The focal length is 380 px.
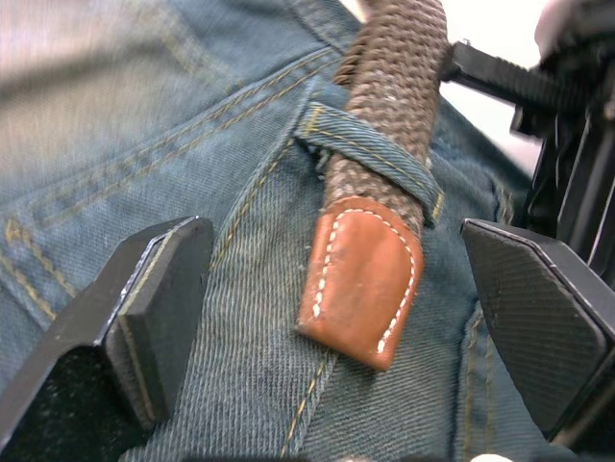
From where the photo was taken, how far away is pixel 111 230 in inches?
3.91

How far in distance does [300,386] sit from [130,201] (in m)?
0.068

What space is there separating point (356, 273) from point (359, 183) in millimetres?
27

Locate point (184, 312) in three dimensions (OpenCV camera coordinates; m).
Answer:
(-0.025, 0.017, 0.077)

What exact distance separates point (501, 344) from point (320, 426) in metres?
0.047

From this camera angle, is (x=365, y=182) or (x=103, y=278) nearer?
(x=103, y=278)

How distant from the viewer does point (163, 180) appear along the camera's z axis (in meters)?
0.114

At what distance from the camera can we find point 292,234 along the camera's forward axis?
11.4 cm

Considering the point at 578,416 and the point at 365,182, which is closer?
the point at 578,416

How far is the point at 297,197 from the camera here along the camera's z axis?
119mm

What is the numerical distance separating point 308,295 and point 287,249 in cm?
1.8

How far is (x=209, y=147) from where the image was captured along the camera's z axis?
0.123m

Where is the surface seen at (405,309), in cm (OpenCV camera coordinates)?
(2.6, 2.1, 10.2)

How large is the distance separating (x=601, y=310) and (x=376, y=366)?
0.170ft

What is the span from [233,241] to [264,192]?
1.9cm

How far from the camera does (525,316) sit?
0.244 feet

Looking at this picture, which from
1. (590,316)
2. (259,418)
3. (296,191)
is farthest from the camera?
(296,191)

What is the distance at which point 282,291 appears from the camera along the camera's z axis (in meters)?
0.104

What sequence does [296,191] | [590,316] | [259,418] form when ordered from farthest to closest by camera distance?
[296,191] > [259,418] > [590,316]

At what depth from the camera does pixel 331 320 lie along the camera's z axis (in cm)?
9.4

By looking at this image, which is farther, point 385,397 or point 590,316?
point 385,397

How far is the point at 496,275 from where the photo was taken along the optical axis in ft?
0.283

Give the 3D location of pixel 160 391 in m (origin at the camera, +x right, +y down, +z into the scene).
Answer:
(-0.026, 0.028, 0.066)
